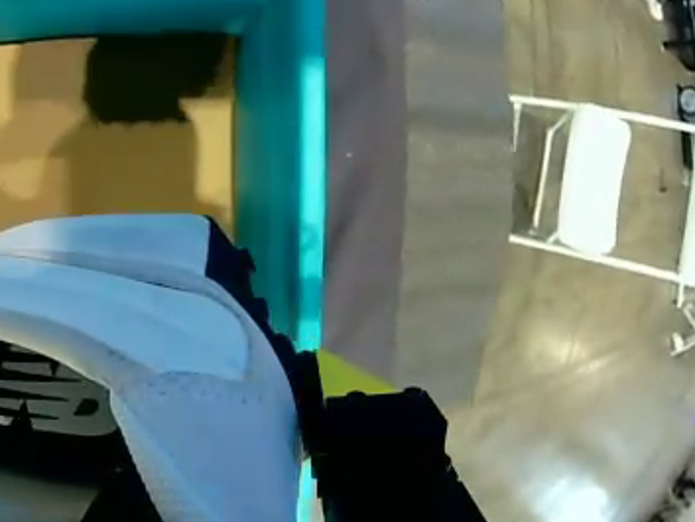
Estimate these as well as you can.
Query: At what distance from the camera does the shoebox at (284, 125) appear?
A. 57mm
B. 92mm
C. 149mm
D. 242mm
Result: C. 149mm
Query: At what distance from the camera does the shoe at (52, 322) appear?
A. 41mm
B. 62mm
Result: B. 62mm
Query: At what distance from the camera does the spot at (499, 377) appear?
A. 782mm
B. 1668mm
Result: B. 1668mm
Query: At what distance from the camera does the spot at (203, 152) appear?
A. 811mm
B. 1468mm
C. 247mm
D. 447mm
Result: C. 247mm
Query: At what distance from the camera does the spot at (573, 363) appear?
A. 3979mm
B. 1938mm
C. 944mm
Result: B. 1938mm
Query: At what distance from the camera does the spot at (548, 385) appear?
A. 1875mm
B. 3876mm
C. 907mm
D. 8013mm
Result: A. 1875mm
